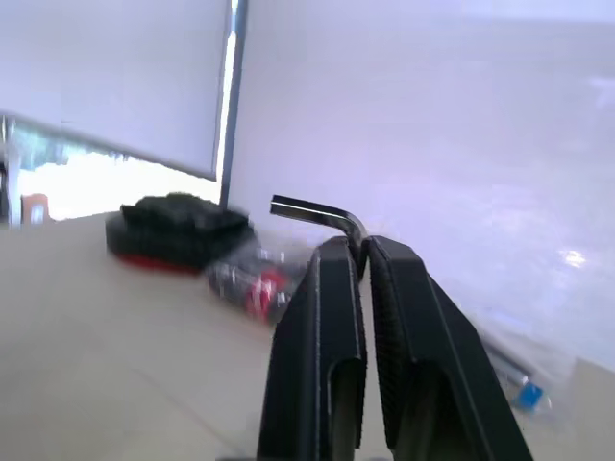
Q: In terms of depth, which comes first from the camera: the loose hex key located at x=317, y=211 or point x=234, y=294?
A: It's the loose hex key located at x=317, y=211.
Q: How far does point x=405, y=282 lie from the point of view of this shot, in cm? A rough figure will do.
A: Point x=405, y=282 sits about 7 centimetres away.
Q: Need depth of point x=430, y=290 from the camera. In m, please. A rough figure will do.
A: Depth: 0.07 metres.
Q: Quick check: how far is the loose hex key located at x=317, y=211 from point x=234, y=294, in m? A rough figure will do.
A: It's about 0.39 metres.
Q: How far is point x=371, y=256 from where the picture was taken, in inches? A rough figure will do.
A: The camera is 3 inches from point x=371, y=256.
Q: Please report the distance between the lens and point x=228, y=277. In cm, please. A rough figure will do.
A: 48 centimetres or so.
